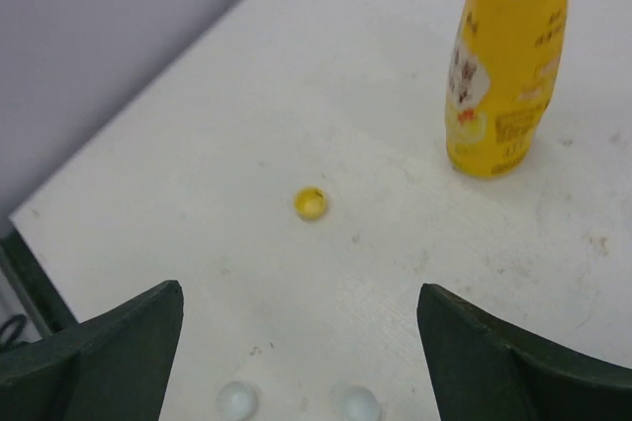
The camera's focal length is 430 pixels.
1. Suppose the image were accidentally flipped horizontally. Would the small yellow cap located at (310,198) then show up to the right or left of the yellow-orange bottle located at (510,34)?
a: left
b: right
b: right
2. Under the rule 'ignore the small yellow cap located at (310,198) unless it is the farther of it and the yellow-orange bottle located at (510,34) from the lens', is the small yellow cap located at (310,198) ignored?
a: yes
b: no
b: no
3. In a camera coordinate system whose z axis points into the scene, would the yellow-orange bottle located at (510,34) sit at a lower z than the small yellow cap located at (310,198)?
a: yes
b: no
a: yes
4. To shift a digital zoom from framing the yellow-orange bottle located at (510,34) to framing the small yellow cap located at (310,198), which horizontal direction must the view pan in the image, right or left?
a: right
b: left
b: left
